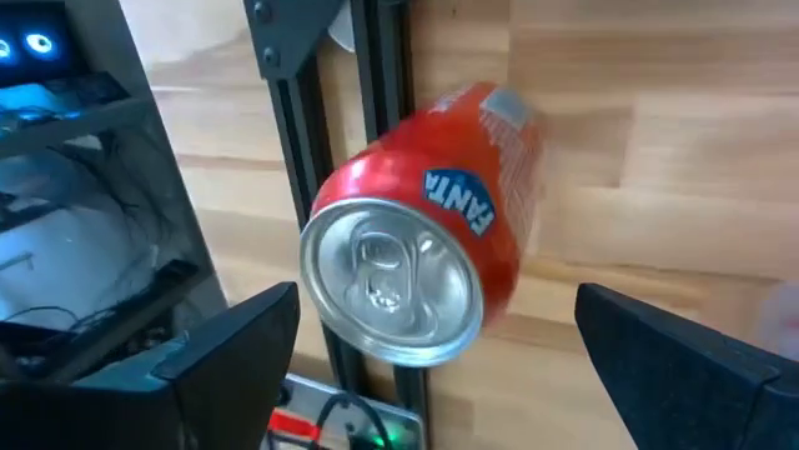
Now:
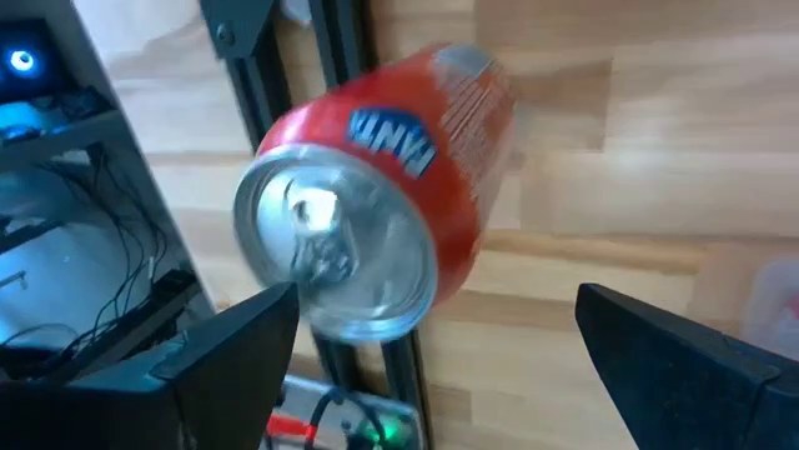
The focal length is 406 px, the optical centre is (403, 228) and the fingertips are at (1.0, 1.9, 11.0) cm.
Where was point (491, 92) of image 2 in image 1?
[529, 143]
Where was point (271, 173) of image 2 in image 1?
[339, 216]
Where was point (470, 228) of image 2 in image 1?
[511, 270]
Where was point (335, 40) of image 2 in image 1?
[376, 70]
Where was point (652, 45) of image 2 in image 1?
[670, 98]
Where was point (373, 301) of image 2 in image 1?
[420, 328]
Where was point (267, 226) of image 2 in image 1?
[328, 260]
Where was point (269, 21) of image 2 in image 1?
[313, 48]
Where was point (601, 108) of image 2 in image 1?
[619, 149]
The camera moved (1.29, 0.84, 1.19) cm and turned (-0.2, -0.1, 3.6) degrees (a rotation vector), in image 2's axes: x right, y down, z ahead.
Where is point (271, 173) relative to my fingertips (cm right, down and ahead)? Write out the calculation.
Match in image 1: (339, 216)
Lens distortion: small
Corrected for the turn = (339, 216) rotated by (0.2, 0.1, -3.6) degrees = (339, 219)
Shift in x = 339 - 271 = 68 px
Pixels from centre = 339 - 403 = -64 px
Depth = (focal length * move right - pixels from centre * move ahead) / shift = (406 * 1.29 - (-64) * 1.19) / 68 = (523.74 - (-76.16)) / 68 = 599.9 / 68 = 8.8 cm
Right of the camera = (x - centre x) * depth / focal length = (271 - 403) * 8.8 / 406 = -2.9 cm
Down from the camera = (y - centre y) * depth / focal length = (173 - 228) * 8.8 / 406 = -1.2 cm
From the fingertips = (right, down, depth) - fingertips = (-2.9, -1.2, 8.8) - (1.0, 1.9, 11.0) = (-3.9, -3.1, -2.2) cm
Would closing now pinch that exact spot? no
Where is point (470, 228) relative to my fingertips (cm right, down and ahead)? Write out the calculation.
Match in image 1: (511, 270)
Lens distortion: small
Corrected for the turn = (511, 270) rotated by (0.2, 0.1, -3.6) degrees = (514, 262)
Shift in x = 514 - 470 = 44 px
Pixels from centre = 514 - 403 = 111 px
Depth = (focal length * move right - pixels from centre * move ahead) / shift = (406 * 1.29 - 111 * 1.19) / 44 = (523.74 - 132.09) / 44 = 391.65 / 44 = 8.9 cm
Right of the camera = (x - centre x) * depth / focal length = (470 - 403) * 8.9 / 406 = 1.5 cm
Down from the camera = (y - centre y) * depth / focal length = (228 - 228) * 8.9 / 406 = 0.0 cm
From the fingertips = (right, down, depth) - fingertips = (1.5, 0.0, 8.9) - (1.0, 1.9, 11.0) = (0.5, -1.9, -2.1) cm
Would closing now pinch that exact spot? no
